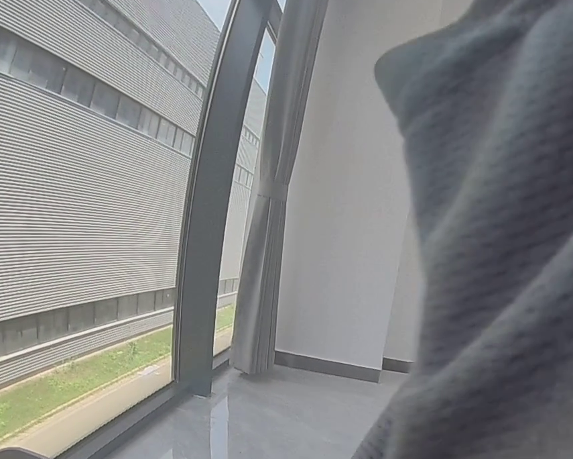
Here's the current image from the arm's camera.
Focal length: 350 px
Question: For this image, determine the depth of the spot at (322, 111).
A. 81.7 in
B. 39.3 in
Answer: A

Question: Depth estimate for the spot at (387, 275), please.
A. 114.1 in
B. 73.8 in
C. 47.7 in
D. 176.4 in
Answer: B

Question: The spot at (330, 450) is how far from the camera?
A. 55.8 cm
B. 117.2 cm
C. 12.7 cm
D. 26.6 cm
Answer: B

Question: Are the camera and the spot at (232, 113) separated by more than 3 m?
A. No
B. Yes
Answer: A

